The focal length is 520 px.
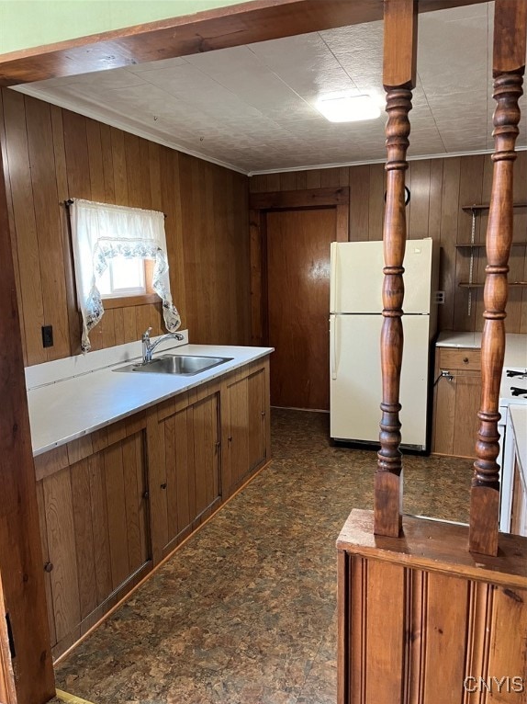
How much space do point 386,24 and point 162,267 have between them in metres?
2.65

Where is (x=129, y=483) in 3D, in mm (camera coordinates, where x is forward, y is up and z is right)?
(2322, -585, -593)

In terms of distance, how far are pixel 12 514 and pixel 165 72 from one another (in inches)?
76.4

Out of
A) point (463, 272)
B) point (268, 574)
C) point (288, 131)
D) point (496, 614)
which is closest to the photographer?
point (496, 614)

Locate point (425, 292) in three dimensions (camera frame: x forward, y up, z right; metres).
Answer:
(3.79, 0.43, 1.17)

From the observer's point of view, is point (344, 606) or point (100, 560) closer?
point (344, 606)

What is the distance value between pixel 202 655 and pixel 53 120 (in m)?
2.57

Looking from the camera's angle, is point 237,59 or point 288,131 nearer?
point 237,59

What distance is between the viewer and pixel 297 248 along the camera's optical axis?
197 inches

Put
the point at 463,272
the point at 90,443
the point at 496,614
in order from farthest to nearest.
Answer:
the point at 463,272 > the point at 90,443 > the point at 496,614

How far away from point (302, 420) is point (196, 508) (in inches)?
84.4

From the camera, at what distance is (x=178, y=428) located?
2.67 m

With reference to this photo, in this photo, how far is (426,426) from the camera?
3965 millimetres

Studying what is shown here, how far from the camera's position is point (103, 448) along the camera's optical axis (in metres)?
2.13

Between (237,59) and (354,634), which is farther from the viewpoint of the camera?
(237,59)

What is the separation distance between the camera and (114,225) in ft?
10.2

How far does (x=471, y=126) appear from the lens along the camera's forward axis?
344 centimetres

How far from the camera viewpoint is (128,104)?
2816mm

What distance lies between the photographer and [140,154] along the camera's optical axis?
132 inches

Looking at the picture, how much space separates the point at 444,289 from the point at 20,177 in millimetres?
3315

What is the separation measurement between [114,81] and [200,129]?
935mm

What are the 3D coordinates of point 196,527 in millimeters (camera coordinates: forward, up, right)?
(2910, -973, -375)

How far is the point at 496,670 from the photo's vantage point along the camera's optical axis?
3.56 ft
